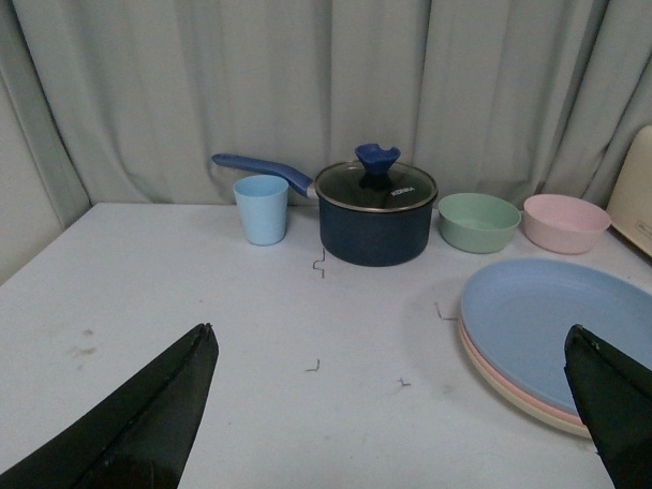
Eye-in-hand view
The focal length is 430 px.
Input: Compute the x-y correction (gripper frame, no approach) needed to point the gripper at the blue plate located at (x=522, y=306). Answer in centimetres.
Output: right: 19.9, down: 24.5
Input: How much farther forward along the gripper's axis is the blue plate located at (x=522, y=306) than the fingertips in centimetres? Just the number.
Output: 30.9
